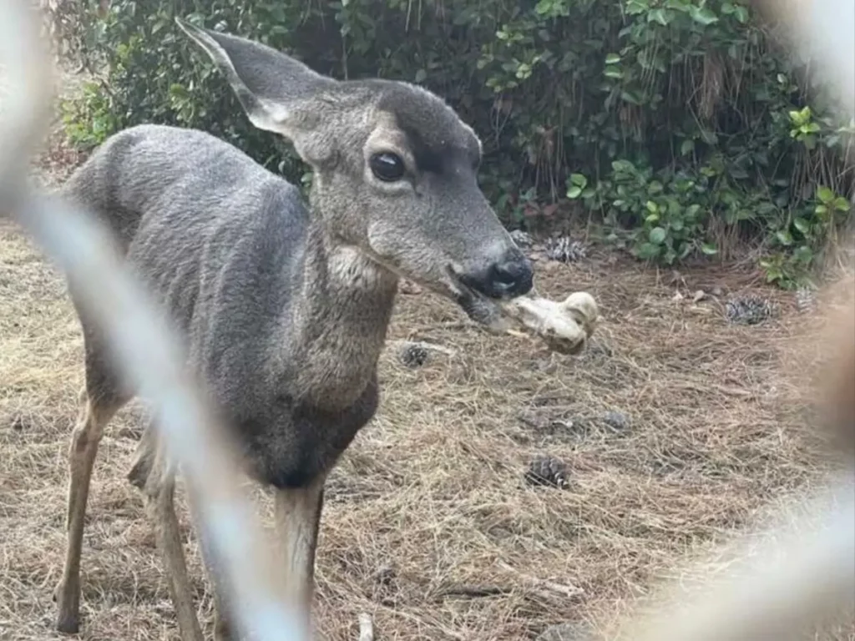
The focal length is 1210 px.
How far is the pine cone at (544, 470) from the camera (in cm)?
451.2
